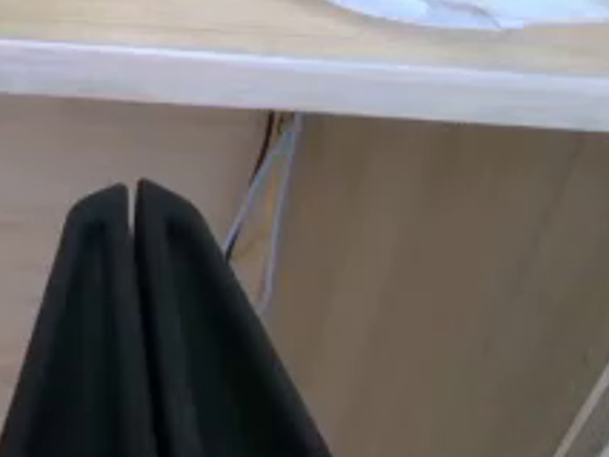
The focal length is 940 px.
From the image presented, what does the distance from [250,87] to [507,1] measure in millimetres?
98

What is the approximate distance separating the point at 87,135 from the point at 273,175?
0.17 m

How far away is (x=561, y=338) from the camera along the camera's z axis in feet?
1.52

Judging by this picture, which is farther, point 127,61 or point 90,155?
point 90,155

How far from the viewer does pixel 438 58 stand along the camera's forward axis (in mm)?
329

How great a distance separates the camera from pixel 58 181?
0.83m

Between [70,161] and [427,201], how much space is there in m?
0.36

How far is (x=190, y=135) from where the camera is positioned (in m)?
0.83

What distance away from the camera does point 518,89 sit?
334 mm

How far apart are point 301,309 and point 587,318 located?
0.39 m

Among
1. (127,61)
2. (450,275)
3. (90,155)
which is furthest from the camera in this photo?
(90,155)

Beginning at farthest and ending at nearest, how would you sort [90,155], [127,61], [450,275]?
1. [90,155]
2. [450,275]
3. [127,61]

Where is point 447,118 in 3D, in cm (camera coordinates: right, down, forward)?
(4.4, -3.7, 33.5)

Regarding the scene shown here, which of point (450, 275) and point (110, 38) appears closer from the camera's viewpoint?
point (110, 38)

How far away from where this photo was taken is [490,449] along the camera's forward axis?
0.51m

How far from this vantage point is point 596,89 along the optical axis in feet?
1.12

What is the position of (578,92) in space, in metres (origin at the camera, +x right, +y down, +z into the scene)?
(0.086, -0.044, 0.340)

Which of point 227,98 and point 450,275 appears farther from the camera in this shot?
point 450,275

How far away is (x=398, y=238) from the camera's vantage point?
2.089 feet

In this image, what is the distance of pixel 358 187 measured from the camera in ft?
2.34

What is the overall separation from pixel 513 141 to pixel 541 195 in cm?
3.9

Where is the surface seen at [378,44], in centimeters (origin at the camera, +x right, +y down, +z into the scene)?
(2.2, -6.1, 32.9)

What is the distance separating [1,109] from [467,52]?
54.3 centimetres
